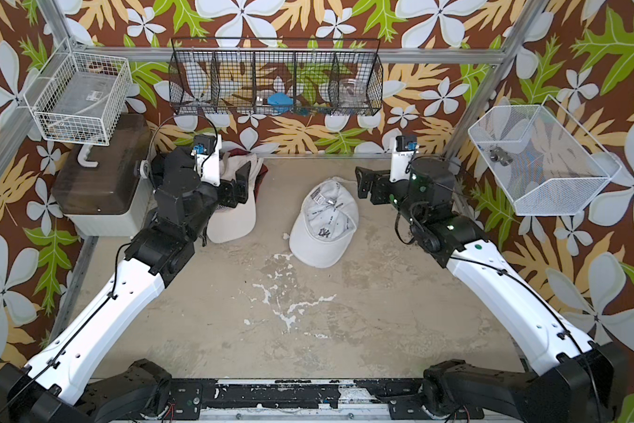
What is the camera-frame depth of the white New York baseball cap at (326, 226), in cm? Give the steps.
Opposite edges: (297, 218), (354, 235)
True size ≈ 17.1 cm
Size in pixels = √((354 - 297)² + (235 - 218)²) = 59 px
Focal length ≈ 340 px
Distance from the camera = focal length · true size / size in pixels = 340 · 17.1 / 59 = 98.5 cm
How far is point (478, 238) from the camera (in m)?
0.536
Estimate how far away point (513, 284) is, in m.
0.479
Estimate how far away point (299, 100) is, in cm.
109.5
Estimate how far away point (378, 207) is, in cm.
110.6
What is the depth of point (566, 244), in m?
0.768
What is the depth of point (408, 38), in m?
0.931
